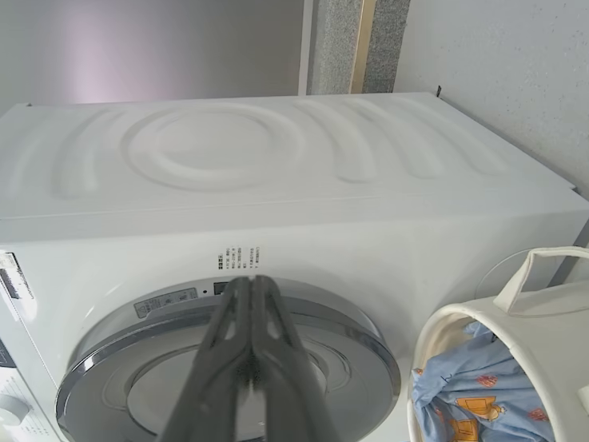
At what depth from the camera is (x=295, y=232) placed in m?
0.428

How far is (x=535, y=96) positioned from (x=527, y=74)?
0.037 m

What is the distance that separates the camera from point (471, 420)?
463 millimetres

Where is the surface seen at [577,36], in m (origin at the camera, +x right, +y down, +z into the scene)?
(0.365, -0.239, 0.537)

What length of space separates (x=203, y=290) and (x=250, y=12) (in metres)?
0.996

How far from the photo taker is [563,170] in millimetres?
576

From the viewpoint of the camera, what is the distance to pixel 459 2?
0.770 meters

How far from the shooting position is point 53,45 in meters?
1.070

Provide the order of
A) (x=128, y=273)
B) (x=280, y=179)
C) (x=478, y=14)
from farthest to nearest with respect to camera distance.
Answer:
(x=478, y=14), (x=280, y=179), (x=128, y=273)

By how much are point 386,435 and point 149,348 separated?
0.534 m

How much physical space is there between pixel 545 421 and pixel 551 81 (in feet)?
1.465

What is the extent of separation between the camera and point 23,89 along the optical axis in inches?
43.41

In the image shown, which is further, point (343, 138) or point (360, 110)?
point (360, 110)

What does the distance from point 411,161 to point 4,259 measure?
0.518m

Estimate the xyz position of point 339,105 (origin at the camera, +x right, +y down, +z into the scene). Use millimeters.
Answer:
(81, -214, 745)

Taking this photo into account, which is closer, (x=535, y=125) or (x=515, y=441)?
(x=515, y=441)

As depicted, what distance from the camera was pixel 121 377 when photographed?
0.476 m

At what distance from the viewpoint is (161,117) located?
0.653m

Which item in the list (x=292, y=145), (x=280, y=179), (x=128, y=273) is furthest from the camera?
(x=292, y=145)

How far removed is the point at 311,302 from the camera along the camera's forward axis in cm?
44.3

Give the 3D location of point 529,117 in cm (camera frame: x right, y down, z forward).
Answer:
(35.5, -15.7, 63.1)

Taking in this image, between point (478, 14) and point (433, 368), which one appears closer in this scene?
point (433, 368)

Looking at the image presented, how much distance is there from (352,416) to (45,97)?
1202 mm
